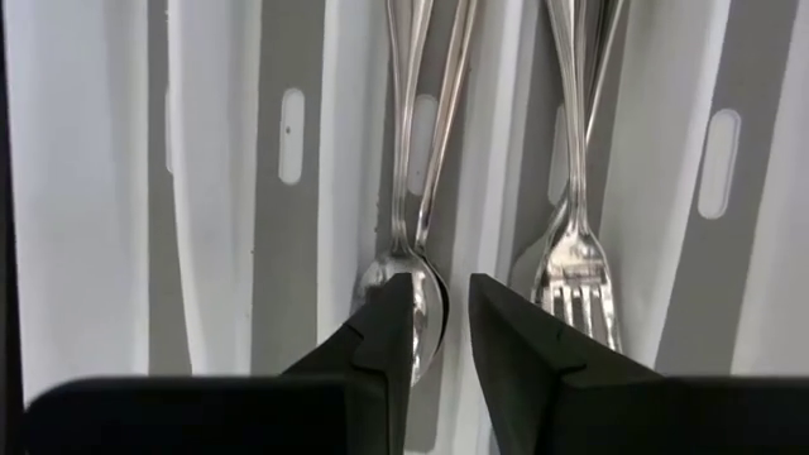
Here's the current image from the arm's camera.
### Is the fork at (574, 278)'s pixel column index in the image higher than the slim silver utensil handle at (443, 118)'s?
yes

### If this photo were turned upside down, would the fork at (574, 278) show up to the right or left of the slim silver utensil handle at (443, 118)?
left

